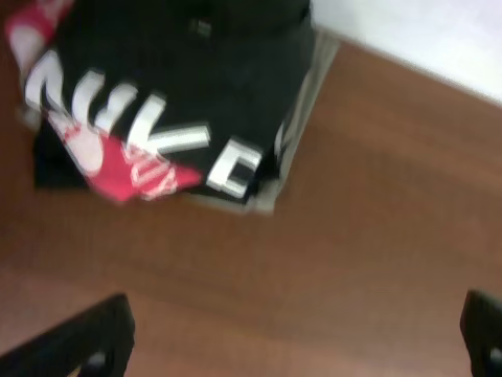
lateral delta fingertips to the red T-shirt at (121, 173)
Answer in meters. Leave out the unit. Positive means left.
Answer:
0.169
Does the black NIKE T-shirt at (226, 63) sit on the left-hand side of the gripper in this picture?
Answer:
Yes.
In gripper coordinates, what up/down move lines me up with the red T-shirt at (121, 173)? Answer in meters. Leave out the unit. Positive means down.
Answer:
0.055
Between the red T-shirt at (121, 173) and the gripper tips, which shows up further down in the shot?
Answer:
The gripper tips.
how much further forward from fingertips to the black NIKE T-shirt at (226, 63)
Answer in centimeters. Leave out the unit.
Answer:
24.7
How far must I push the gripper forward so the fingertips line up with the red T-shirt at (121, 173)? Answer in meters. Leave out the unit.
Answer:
0.224
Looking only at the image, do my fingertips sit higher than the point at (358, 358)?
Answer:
Yes.
